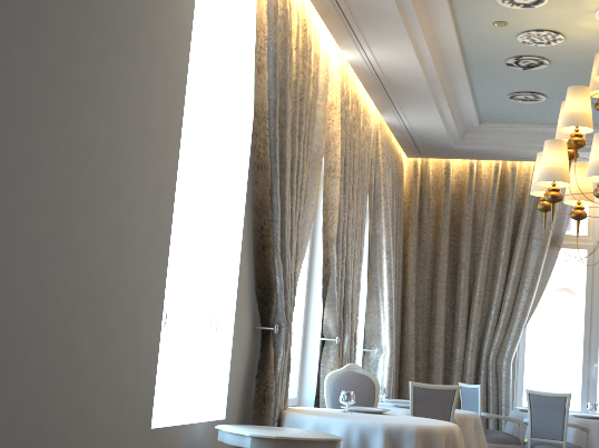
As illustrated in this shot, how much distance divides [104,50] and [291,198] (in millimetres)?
3102

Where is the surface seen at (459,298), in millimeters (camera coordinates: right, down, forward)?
(2100, 980, 12983)

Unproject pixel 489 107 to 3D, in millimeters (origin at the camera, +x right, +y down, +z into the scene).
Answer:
(2222, -1369, 11545)

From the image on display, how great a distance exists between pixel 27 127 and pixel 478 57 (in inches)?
252

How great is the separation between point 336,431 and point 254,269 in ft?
4.46

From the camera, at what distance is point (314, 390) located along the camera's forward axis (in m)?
9.73

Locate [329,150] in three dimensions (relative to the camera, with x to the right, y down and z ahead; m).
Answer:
(0.28, -0.71, 9.47)

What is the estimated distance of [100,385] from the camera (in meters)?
4.99

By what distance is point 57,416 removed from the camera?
15.0ft

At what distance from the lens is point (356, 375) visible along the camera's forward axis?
8912mm

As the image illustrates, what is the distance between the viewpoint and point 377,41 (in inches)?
343

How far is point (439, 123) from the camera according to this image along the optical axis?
37.6 ft

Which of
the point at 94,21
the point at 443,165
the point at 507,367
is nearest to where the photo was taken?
the point at 94,21

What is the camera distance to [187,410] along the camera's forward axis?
7.05 meters

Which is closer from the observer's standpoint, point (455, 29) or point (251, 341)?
point (251, 341)

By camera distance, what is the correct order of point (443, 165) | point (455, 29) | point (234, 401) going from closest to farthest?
point (234, 401)
point (455, 29)
point (443, 165)

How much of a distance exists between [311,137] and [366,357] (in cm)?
452

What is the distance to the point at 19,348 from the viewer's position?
420 centimetres

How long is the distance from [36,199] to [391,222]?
7862 millimetres

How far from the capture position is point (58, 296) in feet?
14.8

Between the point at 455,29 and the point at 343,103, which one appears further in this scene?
the point at 343,103

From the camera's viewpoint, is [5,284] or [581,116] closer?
[5,284]

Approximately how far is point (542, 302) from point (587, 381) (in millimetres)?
6644
